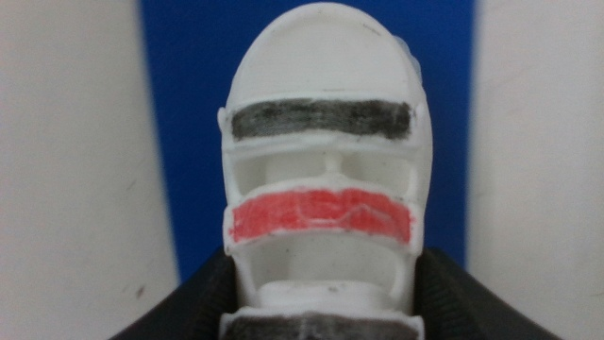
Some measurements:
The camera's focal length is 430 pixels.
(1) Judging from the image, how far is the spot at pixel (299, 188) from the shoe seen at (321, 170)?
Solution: 7 millimeters
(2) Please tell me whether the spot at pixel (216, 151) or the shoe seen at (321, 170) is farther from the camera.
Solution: The spot at pixel (216, 151)
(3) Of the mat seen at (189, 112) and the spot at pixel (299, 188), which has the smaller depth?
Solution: The spot at pixel (299, 188)
